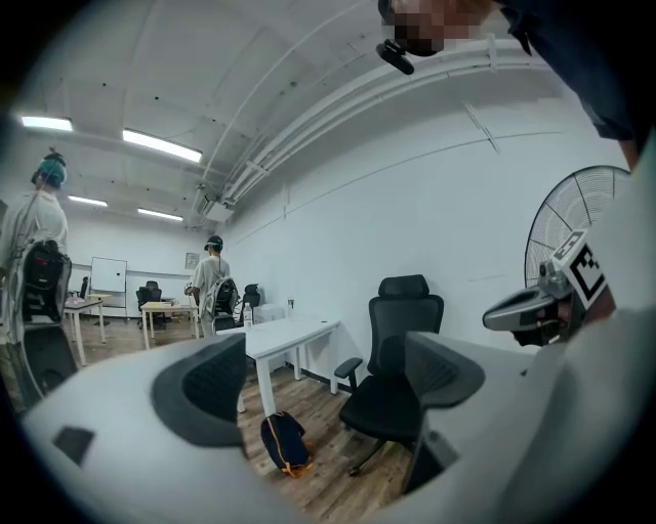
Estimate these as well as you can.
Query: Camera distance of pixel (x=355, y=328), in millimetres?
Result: roughly 1314 millimetres
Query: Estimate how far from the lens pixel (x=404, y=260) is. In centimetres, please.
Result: roughly 112.7 centimetres
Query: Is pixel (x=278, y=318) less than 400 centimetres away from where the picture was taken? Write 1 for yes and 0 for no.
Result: 1
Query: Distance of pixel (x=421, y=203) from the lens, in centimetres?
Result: roughly 107.2 centimetres
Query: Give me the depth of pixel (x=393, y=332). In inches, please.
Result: roughly 37.8 inches
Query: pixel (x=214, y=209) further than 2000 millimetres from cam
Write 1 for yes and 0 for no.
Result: 1
